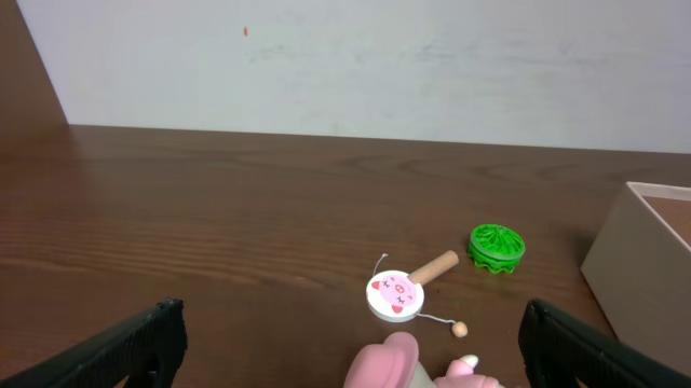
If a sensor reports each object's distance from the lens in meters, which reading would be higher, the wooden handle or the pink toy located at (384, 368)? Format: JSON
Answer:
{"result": "the wooden handle"}
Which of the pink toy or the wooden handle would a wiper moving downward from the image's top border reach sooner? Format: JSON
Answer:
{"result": "the wooden handle"}
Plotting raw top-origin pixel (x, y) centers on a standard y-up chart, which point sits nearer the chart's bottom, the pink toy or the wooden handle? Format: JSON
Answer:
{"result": "the wooden handle"}
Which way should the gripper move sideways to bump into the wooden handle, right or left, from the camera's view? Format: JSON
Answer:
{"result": "right"}
